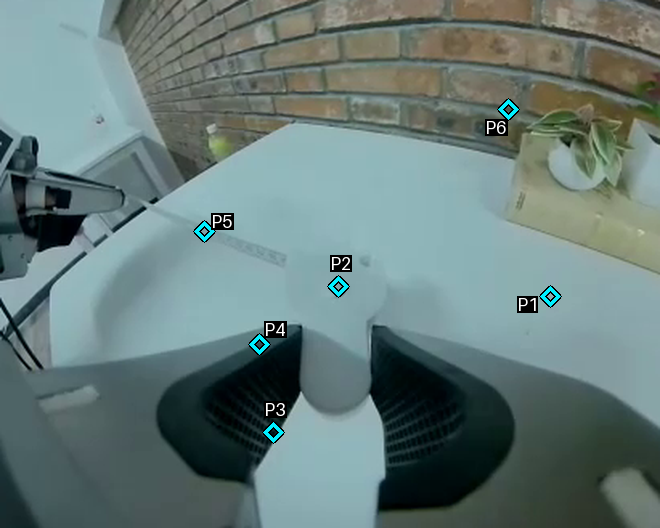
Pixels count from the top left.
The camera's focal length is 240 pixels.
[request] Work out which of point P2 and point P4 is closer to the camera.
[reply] Point P4.
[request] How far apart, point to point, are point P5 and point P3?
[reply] 269 mm.
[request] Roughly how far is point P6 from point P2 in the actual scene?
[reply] 342 mm.
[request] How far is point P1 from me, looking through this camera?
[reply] 162 mm.
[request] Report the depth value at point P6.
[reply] 238 mm.
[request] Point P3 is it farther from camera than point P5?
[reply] No.
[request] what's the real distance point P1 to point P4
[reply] 220 mm.
